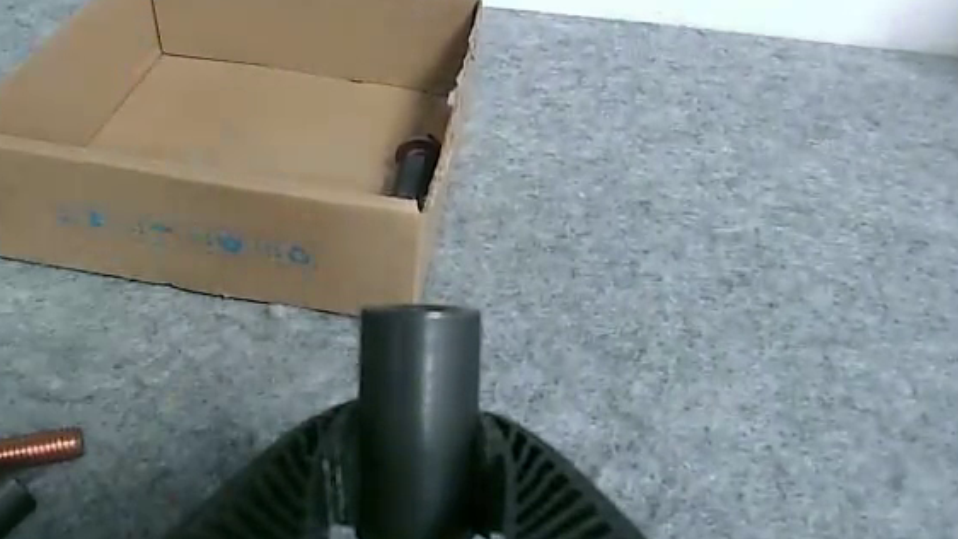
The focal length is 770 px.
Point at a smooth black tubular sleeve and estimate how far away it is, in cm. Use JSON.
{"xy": [421, 350], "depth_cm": 11.8}
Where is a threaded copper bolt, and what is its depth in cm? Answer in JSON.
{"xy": [57, 444], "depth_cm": 21.5}
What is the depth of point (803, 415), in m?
0.25
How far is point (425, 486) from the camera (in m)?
0.12
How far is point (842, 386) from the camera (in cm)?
25.6
